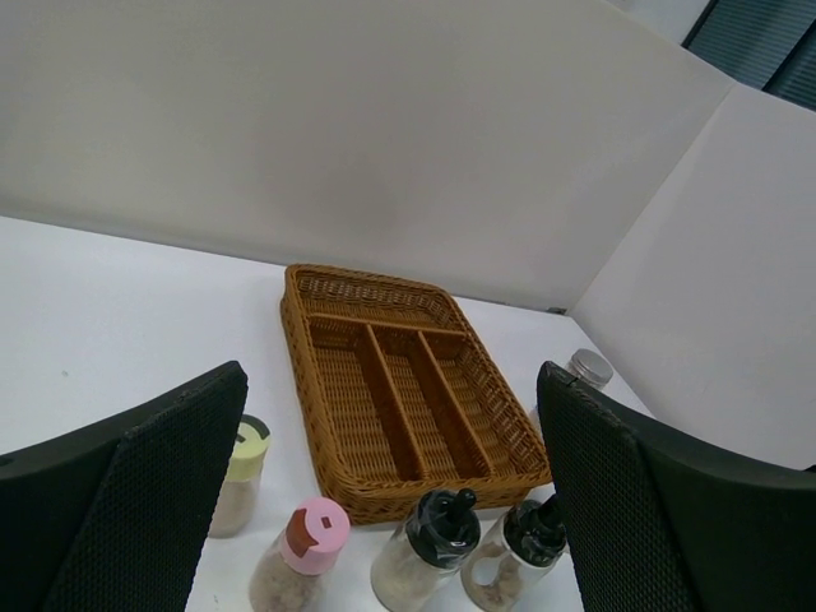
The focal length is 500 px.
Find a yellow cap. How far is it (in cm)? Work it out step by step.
Position in the image: (250, 446)
Endpoints: (241, 480), (258, 419)
Span in pixels = √((258 - 241)² + (480 - 419)²) = 63 px
True span ≈ 5.0 cm
Depth = focal length · true span / span in pixels = 500 · 5.0 / 63 = 39.7 cm
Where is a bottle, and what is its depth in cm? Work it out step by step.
Position in the image: (431, 542)
Endpoints: (400, 525), (456, 572)
Span in pixels = √((456 - 400)² + (572 - 525)²) = 73 px
True span ≈ 6.0 cm
Depth = focal length · true span / span in pixels = 500 · 6.0 / 73 = 41.1 cm
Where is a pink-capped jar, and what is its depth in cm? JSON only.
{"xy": [290, 579], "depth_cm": 38.2}
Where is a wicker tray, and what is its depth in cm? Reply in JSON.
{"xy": [429, 389], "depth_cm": 69.7}
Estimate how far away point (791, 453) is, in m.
0.777
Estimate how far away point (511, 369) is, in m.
0.873
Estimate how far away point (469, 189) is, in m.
0.897
